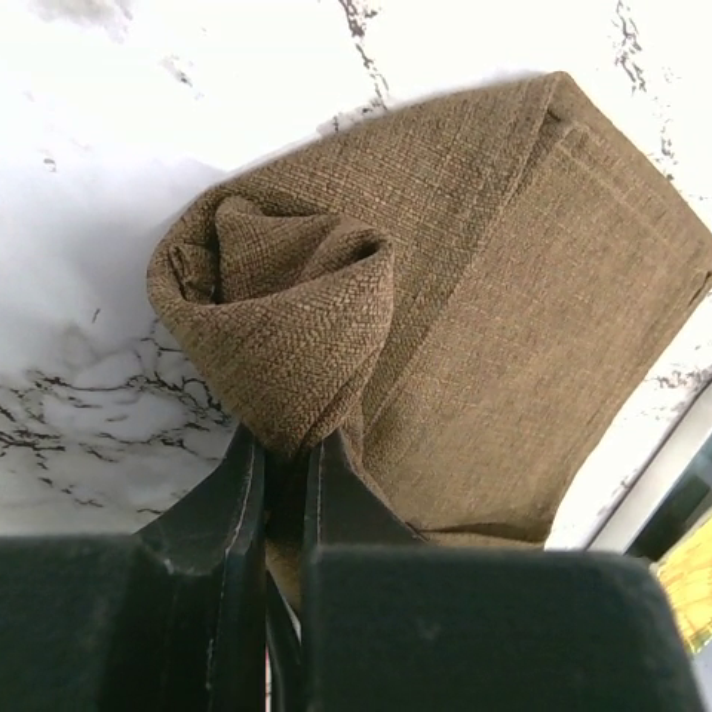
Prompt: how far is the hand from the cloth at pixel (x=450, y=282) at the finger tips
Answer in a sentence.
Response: The Euclidean distance from the gripper fingertips to the cloth at pixel (x=450, y=282) is 6 cm.

